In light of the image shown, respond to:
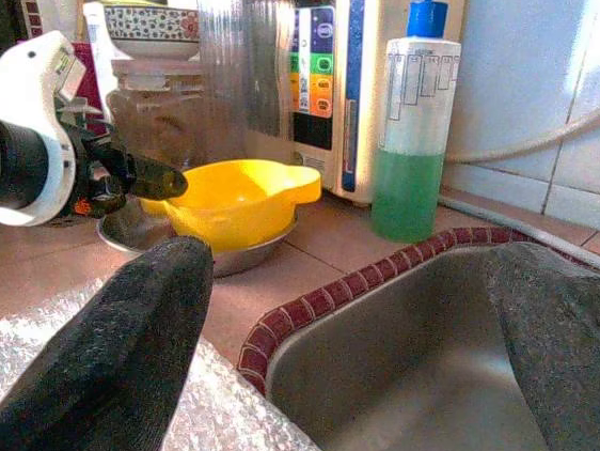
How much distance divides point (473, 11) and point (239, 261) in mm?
393

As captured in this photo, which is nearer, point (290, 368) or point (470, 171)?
point (290, 368)

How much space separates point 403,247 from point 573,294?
0.326 metres

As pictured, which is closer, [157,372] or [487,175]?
[157,372]

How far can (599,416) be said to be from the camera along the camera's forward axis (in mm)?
62

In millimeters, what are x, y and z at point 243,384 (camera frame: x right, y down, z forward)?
(-27, 75, 204)

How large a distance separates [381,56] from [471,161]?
21.3 centimetres

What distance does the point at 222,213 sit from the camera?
1.014 feet

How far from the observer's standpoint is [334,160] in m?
0.440

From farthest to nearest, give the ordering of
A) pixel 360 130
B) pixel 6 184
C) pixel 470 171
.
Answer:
pixel 470 171 → pixel 360 130 → pixel 6 184

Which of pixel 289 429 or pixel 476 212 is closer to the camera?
pixel 289 429

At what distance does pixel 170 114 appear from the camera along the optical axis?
0.450 metres

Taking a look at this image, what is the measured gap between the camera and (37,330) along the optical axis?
24.5 cm

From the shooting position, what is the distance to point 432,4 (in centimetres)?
33.5

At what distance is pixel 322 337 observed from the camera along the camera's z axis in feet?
1.001

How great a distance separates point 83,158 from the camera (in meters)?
0.258

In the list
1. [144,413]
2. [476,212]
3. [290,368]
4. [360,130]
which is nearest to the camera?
[144,413]

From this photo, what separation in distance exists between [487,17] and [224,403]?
0.481 m

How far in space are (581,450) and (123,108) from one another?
1.597ft

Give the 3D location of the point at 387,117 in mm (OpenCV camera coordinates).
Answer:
(75, -94, 369)

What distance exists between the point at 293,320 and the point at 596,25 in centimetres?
39.8

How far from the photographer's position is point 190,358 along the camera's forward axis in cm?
8.4

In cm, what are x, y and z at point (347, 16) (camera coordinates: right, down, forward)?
(4.3, -18.7, 38.2)
